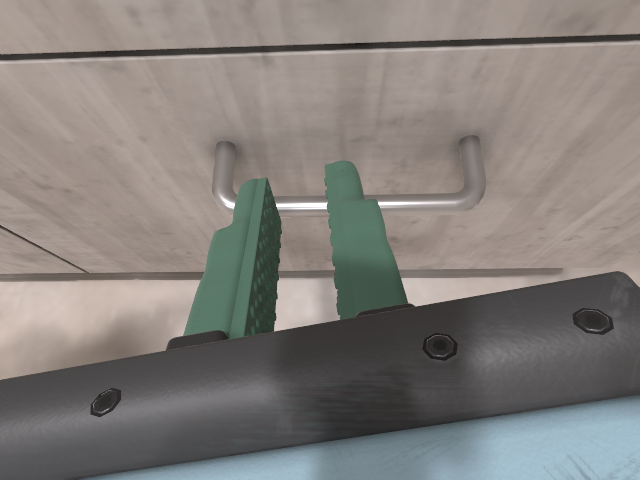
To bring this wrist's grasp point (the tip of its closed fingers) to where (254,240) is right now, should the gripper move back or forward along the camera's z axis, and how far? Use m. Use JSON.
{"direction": "back", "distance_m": 0.036}

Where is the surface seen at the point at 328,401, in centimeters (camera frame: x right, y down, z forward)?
(0.1, 2.1, 5.6)

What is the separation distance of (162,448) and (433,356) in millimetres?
38

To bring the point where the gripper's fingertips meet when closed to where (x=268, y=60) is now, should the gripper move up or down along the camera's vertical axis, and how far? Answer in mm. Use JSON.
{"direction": "up", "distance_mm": 51}

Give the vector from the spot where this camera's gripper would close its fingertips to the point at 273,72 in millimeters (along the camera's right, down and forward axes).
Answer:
(-12, -49, 12)

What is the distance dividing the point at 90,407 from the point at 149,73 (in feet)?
0.456

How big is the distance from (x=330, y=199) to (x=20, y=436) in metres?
0.089

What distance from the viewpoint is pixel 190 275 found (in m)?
0.528

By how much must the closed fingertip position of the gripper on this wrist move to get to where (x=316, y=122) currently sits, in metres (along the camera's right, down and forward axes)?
(0.005, -0.037, 0.041)

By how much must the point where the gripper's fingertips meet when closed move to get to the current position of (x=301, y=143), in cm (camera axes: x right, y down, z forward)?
(-0.3, -3.1, 5.6)

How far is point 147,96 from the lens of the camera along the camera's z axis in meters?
0.176

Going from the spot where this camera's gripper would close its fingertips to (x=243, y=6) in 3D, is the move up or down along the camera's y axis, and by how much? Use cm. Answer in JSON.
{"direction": "up", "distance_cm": 5.9}

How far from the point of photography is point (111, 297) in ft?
1.711

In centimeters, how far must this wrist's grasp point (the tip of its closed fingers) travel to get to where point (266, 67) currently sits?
5.2

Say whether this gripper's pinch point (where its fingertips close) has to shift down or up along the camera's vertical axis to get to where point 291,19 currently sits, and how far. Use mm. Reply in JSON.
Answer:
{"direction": "up", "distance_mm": 58}

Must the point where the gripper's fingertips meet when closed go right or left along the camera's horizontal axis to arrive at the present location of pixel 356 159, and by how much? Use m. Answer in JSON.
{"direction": "right", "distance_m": 0.026}

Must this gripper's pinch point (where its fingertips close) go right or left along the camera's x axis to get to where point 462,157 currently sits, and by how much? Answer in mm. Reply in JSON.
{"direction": "right", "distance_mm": 75}

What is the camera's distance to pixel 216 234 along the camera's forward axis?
12.1 cm

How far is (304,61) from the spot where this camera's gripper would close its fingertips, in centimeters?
5.1

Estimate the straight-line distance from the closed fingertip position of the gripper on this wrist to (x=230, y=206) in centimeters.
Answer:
5.4
